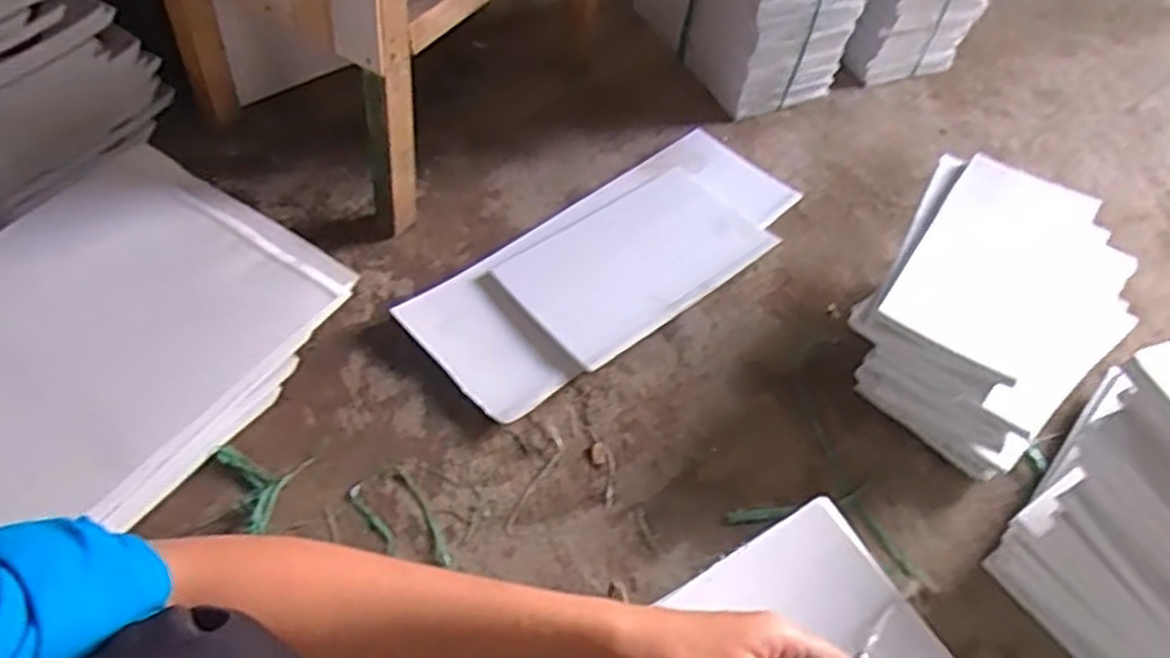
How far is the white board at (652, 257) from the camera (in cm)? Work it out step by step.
Opposite edges: (536, 324), (724, 200)
Real size ≈ 24.5 cm
Size in the image = sqrt((724 - 536)^2 + (324 - 200)^2) = 225 px
Focal length ≈ 820 px
Depth = focal length * real size / size in the image = 820 * 24.5 / 225 = 89.3 cm
